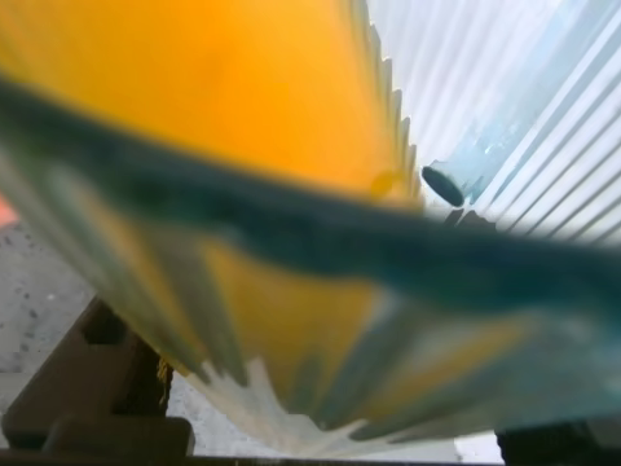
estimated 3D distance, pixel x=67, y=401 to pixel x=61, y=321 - 4 inches.
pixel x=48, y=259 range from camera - 6 inches.
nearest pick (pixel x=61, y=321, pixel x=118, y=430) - Pixel x=118, y=430.
